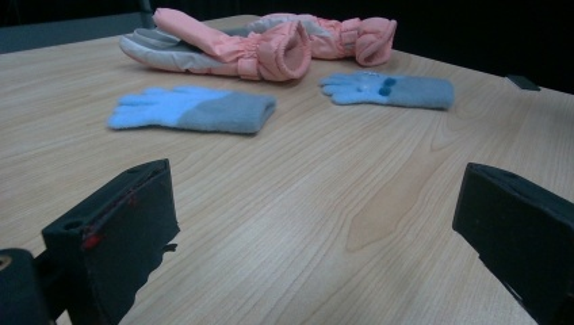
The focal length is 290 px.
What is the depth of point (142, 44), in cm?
32.0
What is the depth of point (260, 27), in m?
0.372
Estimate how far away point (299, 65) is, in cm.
32.2
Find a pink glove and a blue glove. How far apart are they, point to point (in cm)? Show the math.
Pink glove: at (268, 56), depth ~ 28.9 cm
Blue glove: at (358, 87), depth ~ 30.9 cm
Offset in the image plane ~ 9.7 cm
Depth offset = 30.9 - 28.9 = 2.0 cm
Distance = sqrt(offset in the image plane**2 + depth offset**2) = sqrt(9.7**2 + 2.0**2) = 9.9 cm
